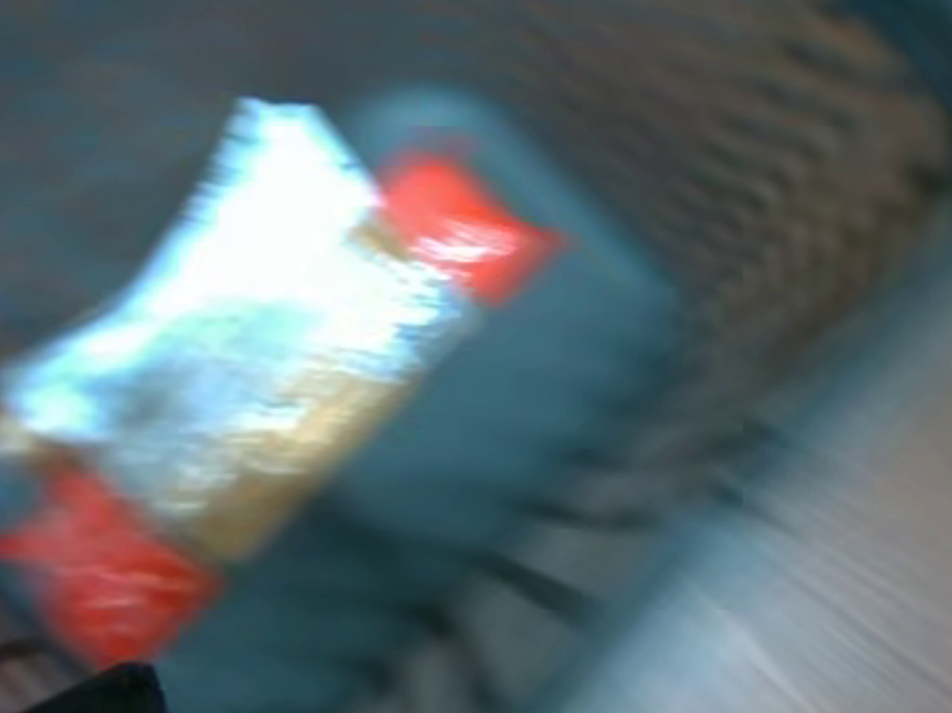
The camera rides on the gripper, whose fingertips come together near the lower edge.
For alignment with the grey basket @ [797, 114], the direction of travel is right.
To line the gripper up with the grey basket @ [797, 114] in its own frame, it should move 8.1cm to the right and 4.0cm up.
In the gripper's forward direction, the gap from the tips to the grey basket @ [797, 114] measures 26.0cm.
